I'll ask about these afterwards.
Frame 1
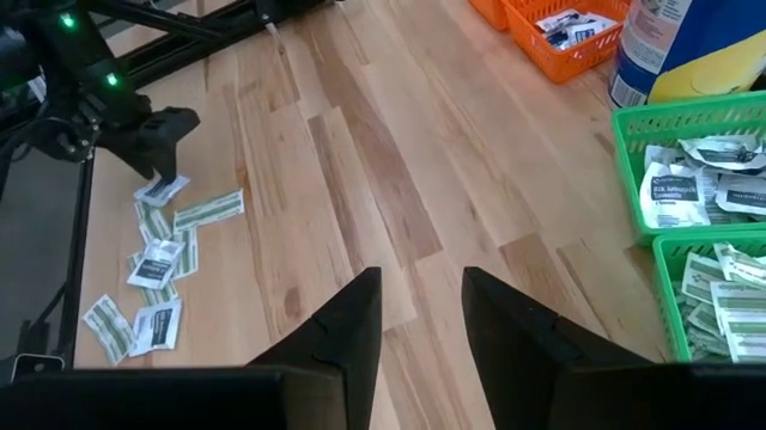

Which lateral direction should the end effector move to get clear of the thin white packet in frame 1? right
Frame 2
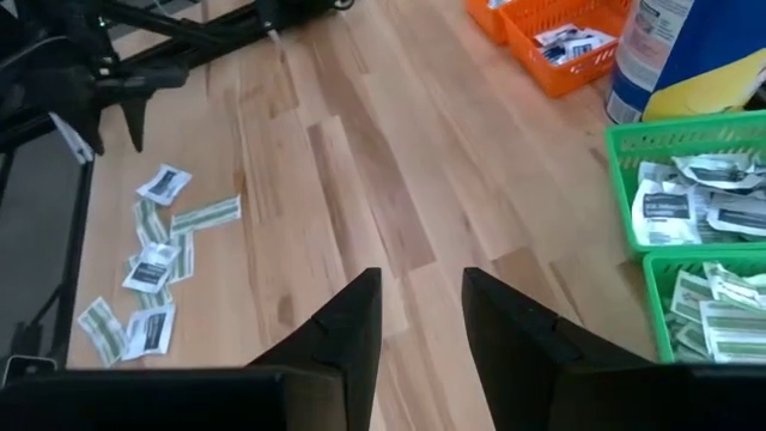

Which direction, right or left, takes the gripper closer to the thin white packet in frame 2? right
